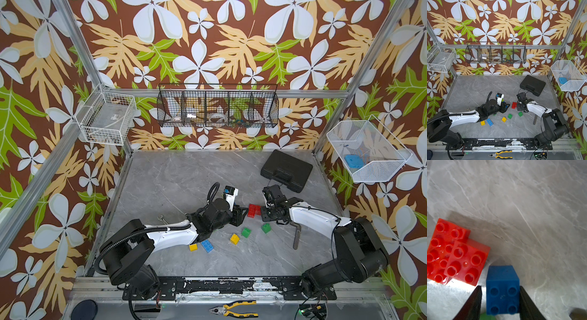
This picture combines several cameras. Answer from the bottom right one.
How far is the blue square brick @ (502, 292) from where the picture was taken?
1: 0.01 m
2: 0.08 m
3: 0.03 m
4: 0.05 m
=> 2
